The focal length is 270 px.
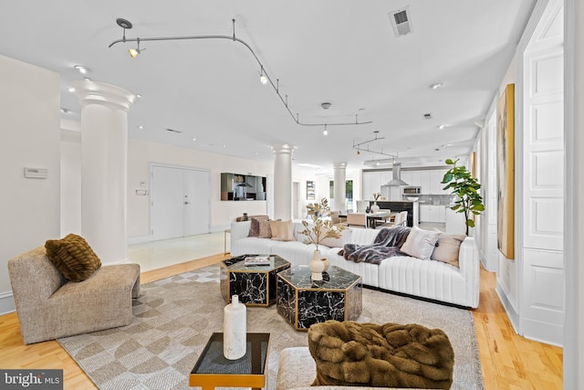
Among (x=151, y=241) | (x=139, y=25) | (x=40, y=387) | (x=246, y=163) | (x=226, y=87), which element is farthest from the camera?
(x=246, y=163)

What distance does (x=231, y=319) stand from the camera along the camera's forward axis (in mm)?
1186

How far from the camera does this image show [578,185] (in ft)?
3.79

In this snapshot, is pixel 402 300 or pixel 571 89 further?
pixel 402 300

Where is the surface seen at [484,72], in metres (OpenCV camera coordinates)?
(2.20, -1.40, 3.05)

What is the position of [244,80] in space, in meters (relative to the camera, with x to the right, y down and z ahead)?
(-0.58, -1.38, 3.24)

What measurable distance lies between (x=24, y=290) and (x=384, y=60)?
3785 mm

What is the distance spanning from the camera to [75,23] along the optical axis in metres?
2.20

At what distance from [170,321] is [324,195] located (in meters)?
12.2

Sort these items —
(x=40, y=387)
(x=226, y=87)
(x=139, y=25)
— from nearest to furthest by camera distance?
(x=40, y=387) → (x=139, y=25) → (x=226, y=87)

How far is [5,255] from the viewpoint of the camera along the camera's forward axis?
281 cm

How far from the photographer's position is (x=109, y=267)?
2818mm

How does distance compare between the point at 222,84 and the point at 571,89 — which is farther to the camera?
the point at 222,84

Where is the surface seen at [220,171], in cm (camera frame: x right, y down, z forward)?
(-237, -78, 881)

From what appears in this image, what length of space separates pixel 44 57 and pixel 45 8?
0.99 m

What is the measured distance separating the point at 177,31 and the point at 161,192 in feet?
18.4

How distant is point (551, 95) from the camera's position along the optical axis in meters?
2.19

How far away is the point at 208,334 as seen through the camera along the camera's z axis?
230 cm

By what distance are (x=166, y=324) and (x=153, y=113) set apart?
3.54 meters

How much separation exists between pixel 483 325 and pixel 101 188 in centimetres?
455

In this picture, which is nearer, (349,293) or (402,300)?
(349,293)

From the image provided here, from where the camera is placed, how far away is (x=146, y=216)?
268 inches

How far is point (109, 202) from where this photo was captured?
11.5 feet
